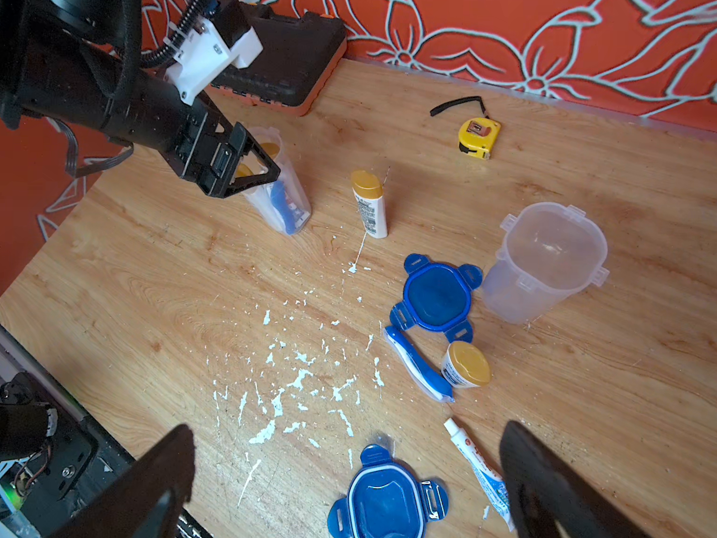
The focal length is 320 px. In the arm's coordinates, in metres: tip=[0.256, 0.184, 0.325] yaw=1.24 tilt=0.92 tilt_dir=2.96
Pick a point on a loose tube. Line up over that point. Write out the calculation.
Loose tube: pixel (478, 467)
Spot straight below the gripper: (399, 425)
Gap right in the image ≈ 0.080 m
Gap up in the image ≈ -0.036 m
Image right, in the arm's axes = (cos(yaw), sin(yaw)) = (cos(1.24), sin(1.24)) = (0.325, 0.946)
Image up, in the arm's axes = (-sin(yaw), cos(yaw)) = (-0.946, 0.325)
Move = gap right × image right + gap up × image up = 0.080 × (0.325, 0.946) + (-0.036) × (-0.946, 0.325) = (0.060, 0.064) m
Target = tip + move = (0.256, 0.184) + (0.060, 0.064) = (0.316, 0.248) m
Distance to move = √(0.060² + 0.064²) = 0.088 m
Lined up before the move (within 0.02 m)? 0.088 ≥ 0.02, so no
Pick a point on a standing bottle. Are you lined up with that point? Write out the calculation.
Standing bottle: pixel (369, 204)
Spot straight below the gripper: (399, 425)
Gap right in the image ≈ -0.018 m
Gap up in the image ≈ 0.227 m
Image right, in the arm's axes = (cos(yaw), sin(yaw)) = (cos(1.24), sin(1.24)) = (0.325, 0.946)
Image up, in the arm's axes = (-sin(yaw), cos(yaw)) = (-0.946, 0.325)
Move = gap right × image right + gap up × image up = -0.018 × (0.325, 0.946) + 0.227 × (-0.946, 0.325) = (-0.221, 0.057) m
Target = tip + move = (0.256, 0.184) + (-0.221, 0.057) = (0.035, 0.241) m
Distance to move = √((-0.221)² + 0.057²) = 0.228 m
Lined up (within 0.02 m)? 0.228 ≥ 0.02, so no
